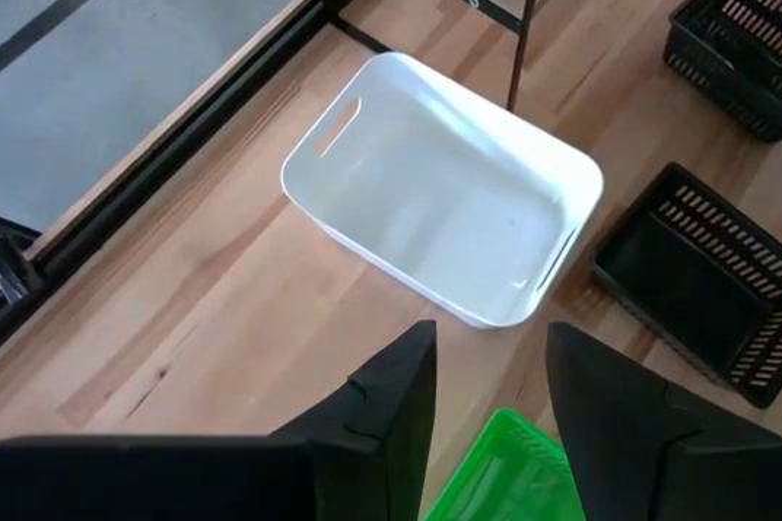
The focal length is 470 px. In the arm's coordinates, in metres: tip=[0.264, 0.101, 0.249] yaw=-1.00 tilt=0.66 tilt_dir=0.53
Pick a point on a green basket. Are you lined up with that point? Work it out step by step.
Green basket: at (509, 483)
Where the gripper would land if lowered straight down: (460, 393)
Gap right in the image ~ 0.036 m
Gap up in the image ~ -0.064 m
Image right, in the arm's axes = (cos(yaw), sin(yaw)) = (cos(-1.00), sin(-1.00)) = (0.540, -0.841)
Image up, in the arm's axes = (-sin(yaw), cos(yaw)) = (0.841, 0.540)
Move = gap right * image right + gap up * image up = 0.036 * (0.540, -0.841) + (-0.064) * (0.841, 0.540) = (-0.034, -0.065) m
Goal = tip + move = (0.264, 0.101) + (-0.034, -0.065) = (0.230, 0.036) m
Distance to move = sqrt((-0.034)**2 + (-0.065)**2) = 0.073 m
Lined up (within 0.02 m)? 0.073 >= 0.02, so no
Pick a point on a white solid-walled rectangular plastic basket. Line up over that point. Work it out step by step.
White solid-walled rectangular plastic basket: at (455, 194)
Where the gripper would land if lowered straight down: (460, 393)
Gap right in the image ~ -0.004 m
Gap up in the image ~ 0.166 m
Image right, in the arm's axes = (cos(yaw), sin(yaw)) = (cos(-1.00), sin(-1.00)) = (0.540, -0.841)
Image up, in the arm's axes = (-sin(yaw), cos(yaw)) = (0.841, 0.540)
Move = gap right * image right + gap up * image up = -0.004 * (0.540, -0.841) + 0.166 * (0.841, 0.540) = (0.137, 0.093) m
Goal = tip + move = (0.264, 0.101) + (0.137, 0.093) = (0.401, 0.194) m
Distance to move = sqrt(0.137**2 + 0.093**2) = 0.166 m
Lined up already (within 0.02 m)? 0.166 >= 0.02, so no
